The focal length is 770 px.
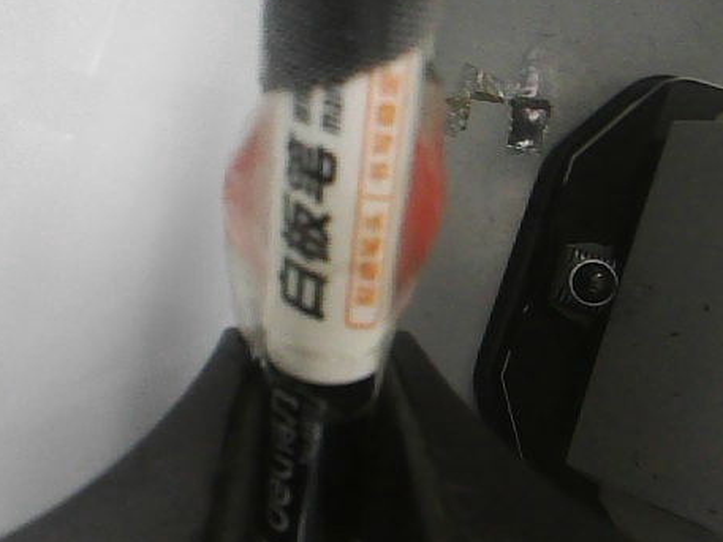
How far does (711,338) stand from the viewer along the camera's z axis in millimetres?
663

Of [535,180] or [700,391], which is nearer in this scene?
[700,391]

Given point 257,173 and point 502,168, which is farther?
point 502,168

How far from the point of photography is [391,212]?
0.306 ft

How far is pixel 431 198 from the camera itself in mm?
115

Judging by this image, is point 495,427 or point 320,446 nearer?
point 320,446

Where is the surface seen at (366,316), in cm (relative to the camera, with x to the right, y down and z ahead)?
(0.1, 0.6, 9.9)

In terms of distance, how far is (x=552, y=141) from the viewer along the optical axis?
1000 mm

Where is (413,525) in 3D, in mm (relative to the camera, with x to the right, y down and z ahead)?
(6, 27, 87)

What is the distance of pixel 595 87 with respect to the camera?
99.6cm

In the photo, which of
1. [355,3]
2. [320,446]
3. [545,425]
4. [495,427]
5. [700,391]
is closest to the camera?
[355,3]

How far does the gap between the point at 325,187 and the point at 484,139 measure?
0.943 meters

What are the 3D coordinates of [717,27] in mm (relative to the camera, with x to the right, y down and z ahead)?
(449, -309, 992)

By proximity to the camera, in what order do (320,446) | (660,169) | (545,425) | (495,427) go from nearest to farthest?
1. (320,446)
2. (660,169)
3. (545,425)
4. (495,427)

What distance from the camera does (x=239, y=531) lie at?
0.278 feet

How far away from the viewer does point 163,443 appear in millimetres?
88

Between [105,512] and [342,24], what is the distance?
0.176 feet

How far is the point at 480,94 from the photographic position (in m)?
1.002

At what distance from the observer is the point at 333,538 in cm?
11.5

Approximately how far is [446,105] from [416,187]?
92.8 centimetres

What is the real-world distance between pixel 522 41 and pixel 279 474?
97.1 cm

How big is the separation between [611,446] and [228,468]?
2.403 ft

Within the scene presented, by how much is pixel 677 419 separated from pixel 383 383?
2.071 feet
